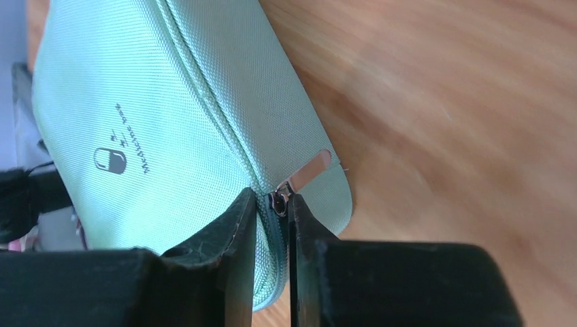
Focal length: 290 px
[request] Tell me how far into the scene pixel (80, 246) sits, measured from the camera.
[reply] 0.556 metres
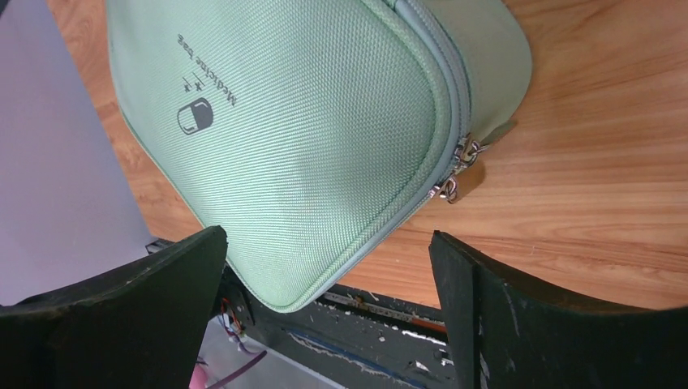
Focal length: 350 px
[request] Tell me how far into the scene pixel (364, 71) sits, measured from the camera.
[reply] 0.126 metres
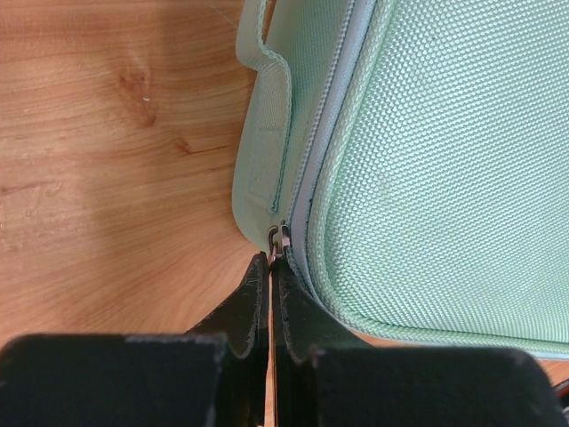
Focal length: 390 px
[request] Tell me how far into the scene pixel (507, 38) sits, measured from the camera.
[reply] 0.127 metres
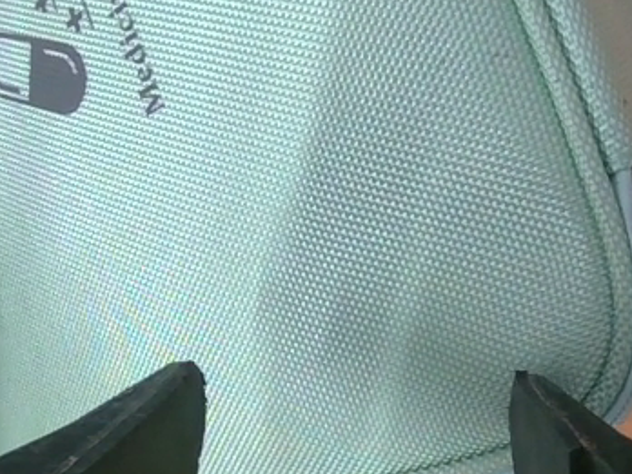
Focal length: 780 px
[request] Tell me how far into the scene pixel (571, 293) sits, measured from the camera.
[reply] 0.136 metres
